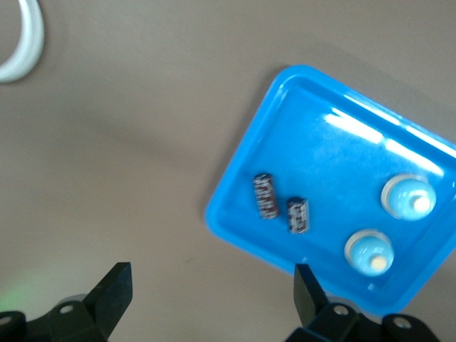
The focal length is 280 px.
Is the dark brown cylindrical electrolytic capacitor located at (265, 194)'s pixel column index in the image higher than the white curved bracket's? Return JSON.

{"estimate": "yes"}

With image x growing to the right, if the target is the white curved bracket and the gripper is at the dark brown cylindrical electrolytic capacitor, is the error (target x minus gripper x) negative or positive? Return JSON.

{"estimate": "negative"}

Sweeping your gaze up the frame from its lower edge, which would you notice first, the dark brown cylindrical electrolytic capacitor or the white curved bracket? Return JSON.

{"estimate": "the dark brown cylindrical electrolytic capacitor"}

